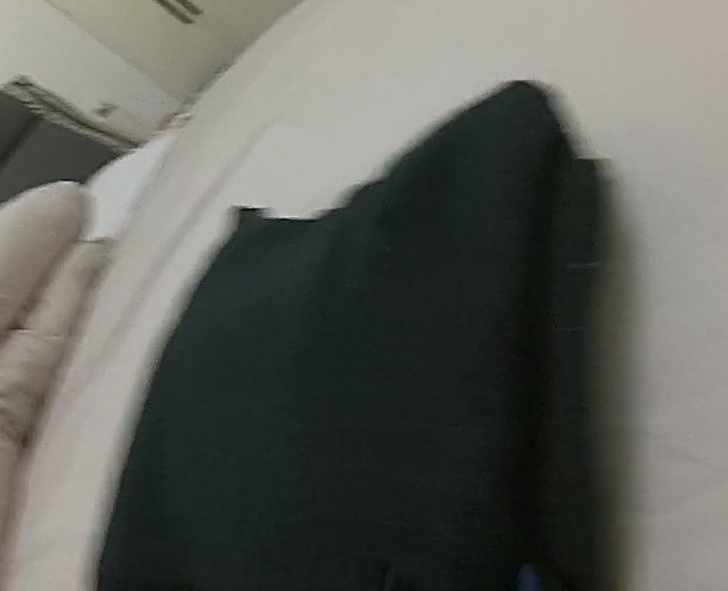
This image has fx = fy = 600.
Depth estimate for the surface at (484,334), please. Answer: approximately 14.0 centimeters
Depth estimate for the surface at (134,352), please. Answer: approximately 55.5 centimeters
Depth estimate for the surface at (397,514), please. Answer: approximately 13.0 centimeters
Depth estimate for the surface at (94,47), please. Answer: approximately 228.4 centimeters
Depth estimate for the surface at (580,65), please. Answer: approximately 24.7 centimeters
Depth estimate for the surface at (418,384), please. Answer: approximately 14.6 centimeters
